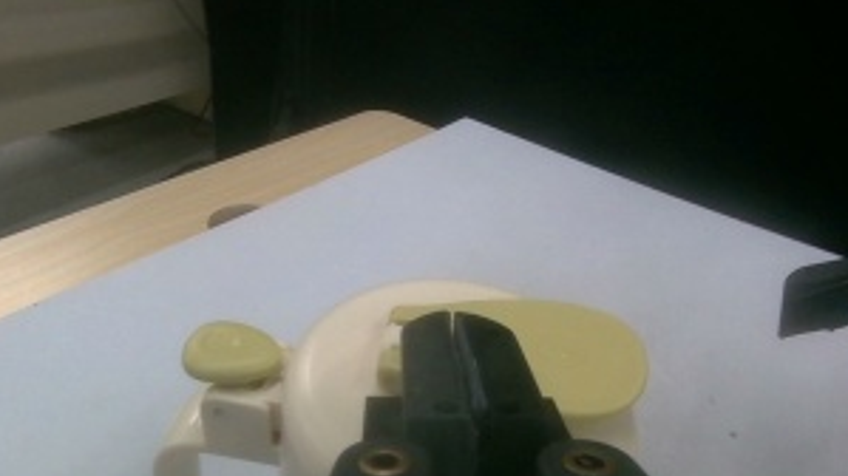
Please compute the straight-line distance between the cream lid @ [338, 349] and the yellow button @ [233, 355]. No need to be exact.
I get 1 inch.
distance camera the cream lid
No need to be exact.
I'd estimate 5 inches.
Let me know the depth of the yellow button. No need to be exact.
Looks like 5 inches.
